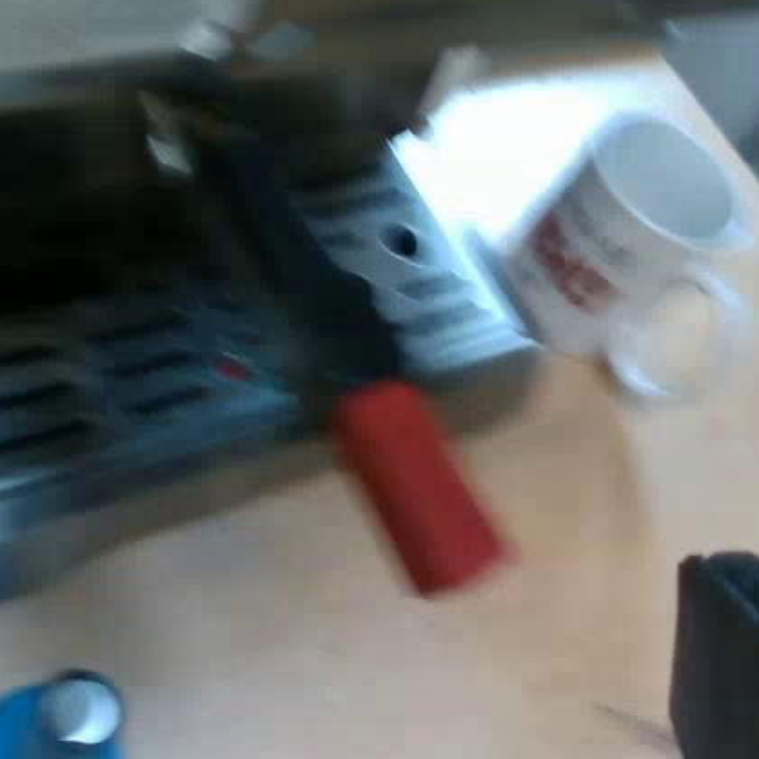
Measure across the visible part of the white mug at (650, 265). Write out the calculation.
Actual span ≈ 10.6 cm
Edge pixels: (587, 352), (720, 170)
Span in the image = √((720 - 587)² + (352 - 170)²) = 225 px
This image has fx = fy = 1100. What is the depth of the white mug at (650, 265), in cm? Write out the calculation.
Depth = focal length · actual span / span in the image = 1100 · 10.6 / 225 = 51.8 cm
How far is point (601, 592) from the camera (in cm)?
49.3
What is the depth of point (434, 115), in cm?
61.2
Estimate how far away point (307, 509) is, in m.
0.460
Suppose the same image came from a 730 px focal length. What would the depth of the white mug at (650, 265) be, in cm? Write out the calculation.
Depth = focal length · actual span / span in the image = 730 · 10.6 / 225 = 34.4 cm
